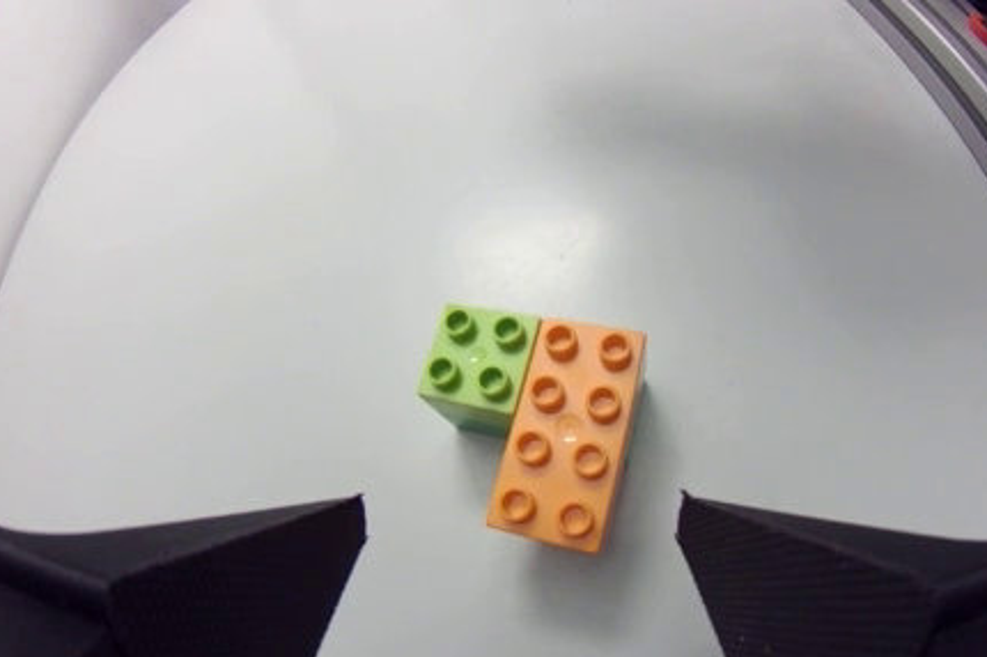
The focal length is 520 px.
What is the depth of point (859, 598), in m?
0.049
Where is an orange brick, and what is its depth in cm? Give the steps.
Position in the image: (558, 472)
Edge pixels: (542, 541), (595, 327)
Size in the image = sqrt((595 - 542)^2 + (541 - 327)^2) = 220 px
True size: about 6.1 cm
Distance = focal length * true size / size in the image = 520 * 6.1 / 220 = 14.4 cm
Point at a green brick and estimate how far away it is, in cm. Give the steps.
Position in the image: (473, 375)
Edge pixels: (431, 354), (522, 378)
Size in the image = sqrt((522 - 431)^2 + (378 - 354)^2) = 94 px
True size: about 2.8 cm
Distance = focal length * true size / size in the image = 520 * 2.8 / 94 = 15.5 cm
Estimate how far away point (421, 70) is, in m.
0.279
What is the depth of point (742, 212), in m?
0.196
